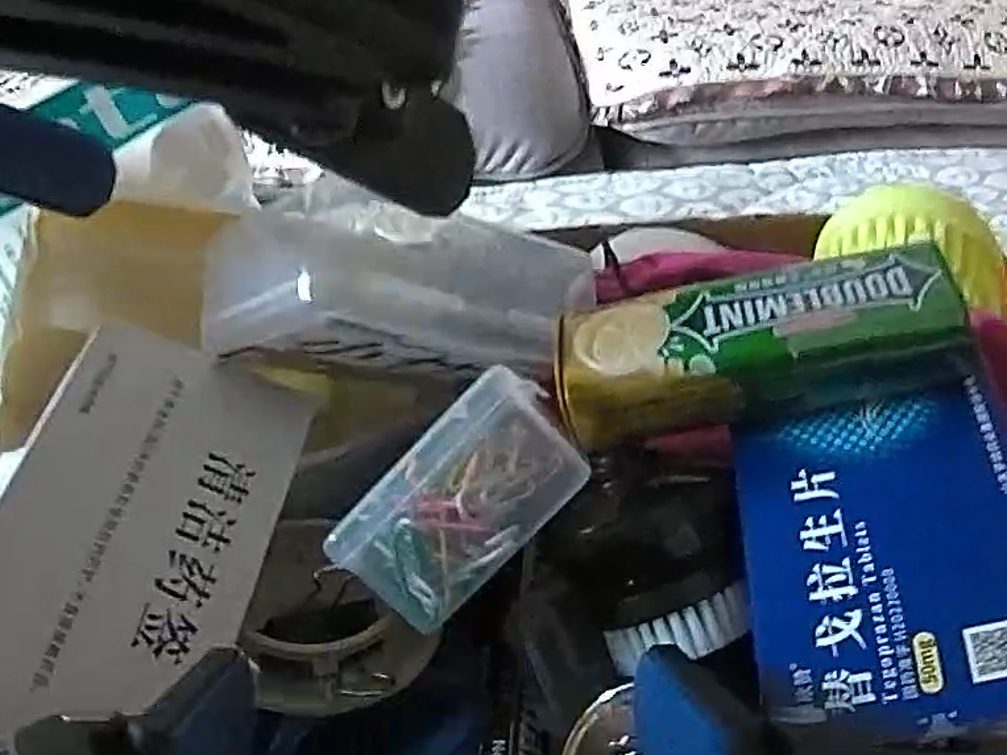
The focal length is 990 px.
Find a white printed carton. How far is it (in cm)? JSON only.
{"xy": [143, 522], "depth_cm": 15.0}
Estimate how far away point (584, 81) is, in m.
0.799
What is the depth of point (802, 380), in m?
0.135
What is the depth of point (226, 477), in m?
0.160
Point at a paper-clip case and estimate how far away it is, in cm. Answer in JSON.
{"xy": [458, 496], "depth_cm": 14.2}
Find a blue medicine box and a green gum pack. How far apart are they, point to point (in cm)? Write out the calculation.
Blue medicine box: at (894, 548), depth ~ 12.5 cm
Green gum pack: at (775, 323), depth ~ 13.6 cm
Gap across the image ~ 3.5 cm
Depth gap = 13.6 - 12.5 = 1.1 cm
Straight-line distance = sqrt(gap across the image**2 + depth gap**2) = sqrt(3.5**2 + 1.1**2) = 3.7 cm
